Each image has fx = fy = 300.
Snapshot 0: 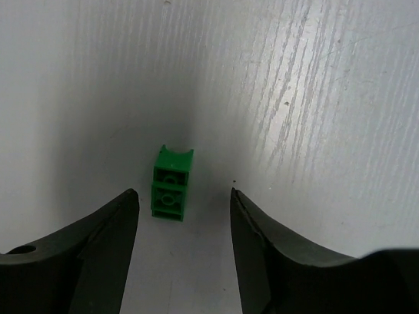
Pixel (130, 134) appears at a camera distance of 150 mm.
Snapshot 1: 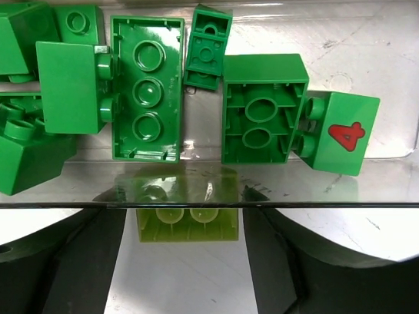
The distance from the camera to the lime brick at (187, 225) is 142 mm.
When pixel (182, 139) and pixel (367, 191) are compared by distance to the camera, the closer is pixel (367, 191).
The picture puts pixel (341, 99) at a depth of 117 mm.
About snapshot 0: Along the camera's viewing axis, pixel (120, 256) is 113 mm out.
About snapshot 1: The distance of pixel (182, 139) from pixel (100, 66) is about 59 mm.
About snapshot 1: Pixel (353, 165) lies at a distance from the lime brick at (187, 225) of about 77 mm.
